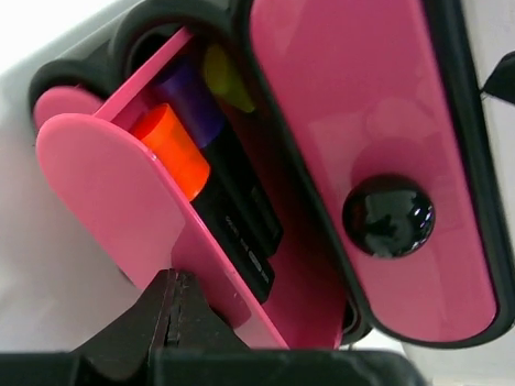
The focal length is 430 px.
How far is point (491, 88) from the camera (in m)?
0.16
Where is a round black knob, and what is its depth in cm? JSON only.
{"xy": [389, 213], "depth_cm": 14.6}
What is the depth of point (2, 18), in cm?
21.3
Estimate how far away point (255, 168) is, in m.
0.20
